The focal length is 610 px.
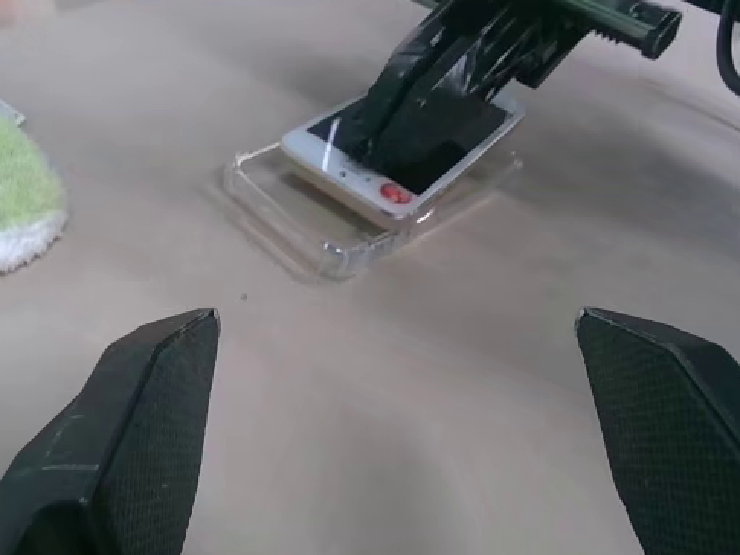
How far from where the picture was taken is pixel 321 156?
0.210 meters

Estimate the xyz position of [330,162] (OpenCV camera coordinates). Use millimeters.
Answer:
(-14, -39, 208)

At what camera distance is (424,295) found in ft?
0.633

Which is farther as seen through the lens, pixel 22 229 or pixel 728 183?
pixel 728 183

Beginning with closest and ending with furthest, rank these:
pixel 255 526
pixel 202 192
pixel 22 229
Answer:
pixel 255 526 < pixel 22 229 < pixel 202 192

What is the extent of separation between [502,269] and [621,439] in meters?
0.127

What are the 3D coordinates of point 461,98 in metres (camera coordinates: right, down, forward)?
(0.031, -0.062, 0.214)

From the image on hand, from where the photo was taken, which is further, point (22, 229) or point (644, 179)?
point (644, 179)

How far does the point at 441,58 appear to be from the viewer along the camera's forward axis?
20.9 cm

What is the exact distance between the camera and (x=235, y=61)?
264 mm

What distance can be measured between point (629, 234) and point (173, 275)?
178mm

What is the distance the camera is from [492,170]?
25.8 centimetres

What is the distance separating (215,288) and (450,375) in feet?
0.234

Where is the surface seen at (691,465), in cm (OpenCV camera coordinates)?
(3.8, 2.2, 7.0)

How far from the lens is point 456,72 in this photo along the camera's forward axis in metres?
0.206

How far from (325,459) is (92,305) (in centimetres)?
7.4

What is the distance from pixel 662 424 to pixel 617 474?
17 millimetres

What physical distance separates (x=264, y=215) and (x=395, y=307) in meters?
0.054

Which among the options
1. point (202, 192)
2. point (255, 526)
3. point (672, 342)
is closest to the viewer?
point (672, 342)

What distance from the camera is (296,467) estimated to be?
137 millimetres

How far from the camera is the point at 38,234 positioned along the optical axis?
0.526ft

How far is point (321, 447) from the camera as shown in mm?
142

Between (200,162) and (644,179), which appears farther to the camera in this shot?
(644,179)
